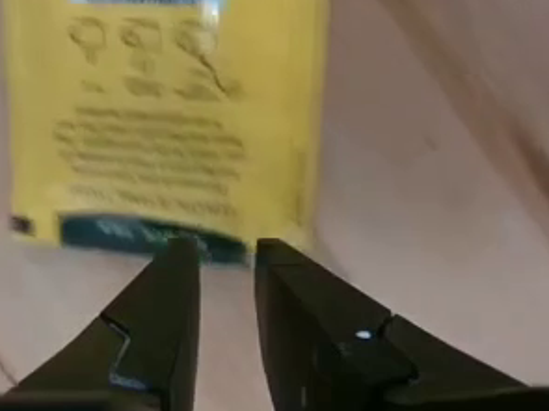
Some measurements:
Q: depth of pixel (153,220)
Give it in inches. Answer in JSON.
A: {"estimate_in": 4.8}
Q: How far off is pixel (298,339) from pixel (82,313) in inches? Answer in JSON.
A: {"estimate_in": 3.0}
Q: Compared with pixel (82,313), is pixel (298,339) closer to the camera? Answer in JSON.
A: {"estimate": true}
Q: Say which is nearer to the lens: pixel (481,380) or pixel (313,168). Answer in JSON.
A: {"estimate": "pixel (481,380)"}
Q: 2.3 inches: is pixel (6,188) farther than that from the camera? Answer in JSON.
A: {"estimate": true}
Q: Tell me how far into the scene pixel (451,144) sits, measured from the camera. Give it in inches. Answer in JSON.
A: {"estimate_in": 4.4}
